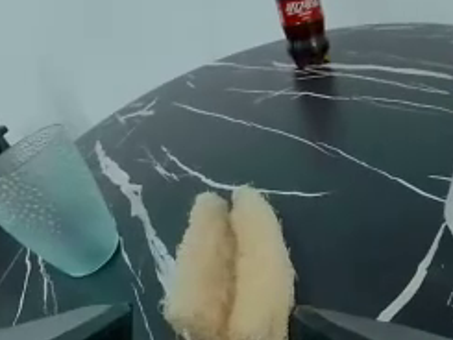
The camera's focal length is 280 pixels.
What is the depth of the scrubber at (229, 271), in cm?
13.3
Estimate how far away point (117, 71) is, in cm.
93.1
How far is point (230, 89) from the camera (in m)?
0.411
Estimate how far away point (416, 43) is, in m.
0.328
